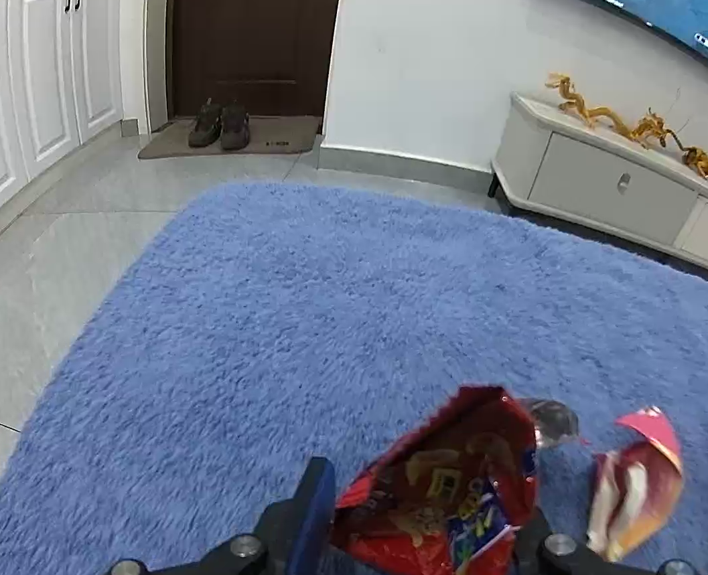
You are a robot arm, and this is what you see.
How far is the surface at column 394, row 545 from where the picture was taken? Answer in inches. Number only.
4.1
So how far away from us is the surface at column 264, row 146 in this picture? Answer in inches. Number only.
63.9
Depth reading at the surface at column 485, row 311? Answer in inches. Number only.
8.2
If you measured from the camera, would the surface at column 544, row 239 or the surface at column 509, row 329 be closer?
surface at column 509, row 329
